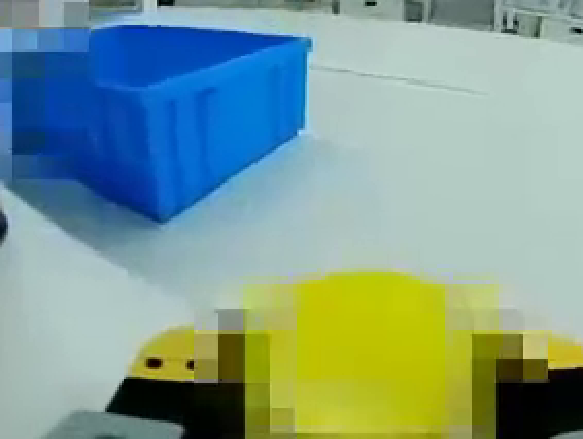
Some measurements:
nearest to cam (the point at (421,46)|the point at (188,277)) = The point at (188,277)
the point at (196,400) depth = 3 inches
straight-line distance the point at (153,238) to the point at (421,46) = 25 inches
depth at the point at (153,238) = 9 inches
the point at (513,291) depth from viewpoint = 7 inches
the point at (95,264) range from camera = 8 inches
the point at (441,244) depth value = 8 inches
